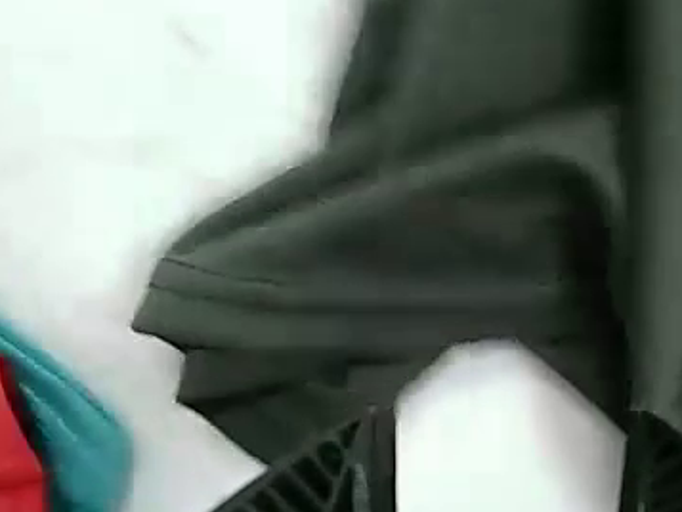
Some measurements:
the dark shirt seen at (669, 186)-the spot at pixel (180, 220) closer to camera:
the dark shirt seen at (669, 186)
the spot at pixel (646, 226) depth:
7.7 in
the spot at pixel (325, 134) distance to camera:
8.5 in
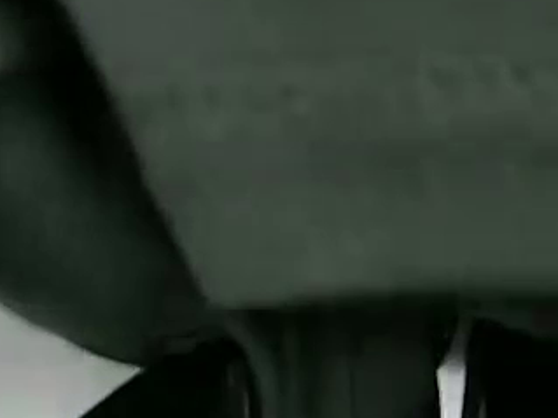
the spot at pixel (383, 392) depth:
4.5 in
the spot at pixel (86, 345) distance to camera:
4.9 in
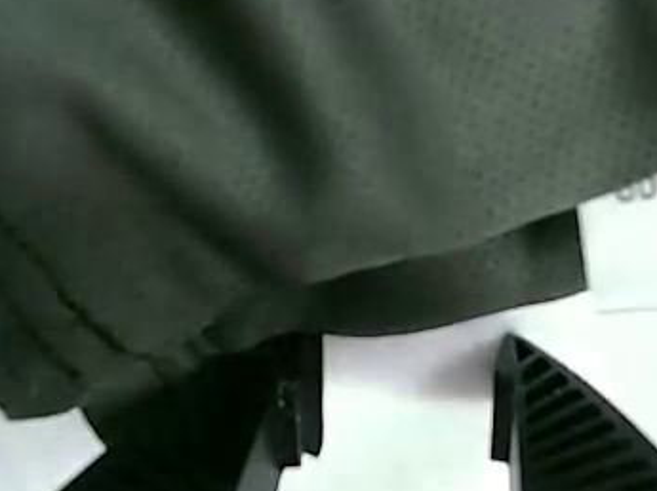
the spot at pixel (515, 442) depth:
4.1 in
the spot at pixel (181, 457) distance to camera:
4.0 in
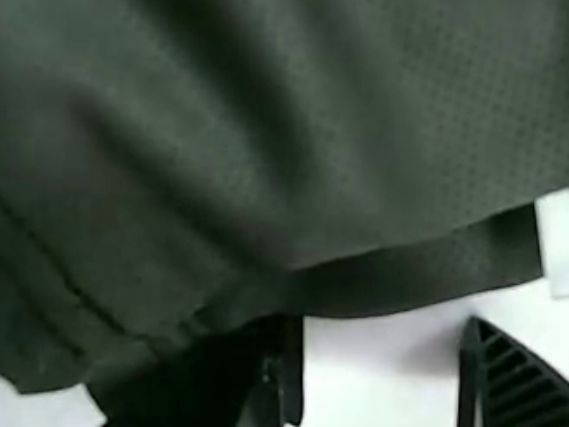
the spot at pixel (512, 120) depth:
3.9 in
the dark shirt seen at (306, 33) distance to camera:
3.8 in
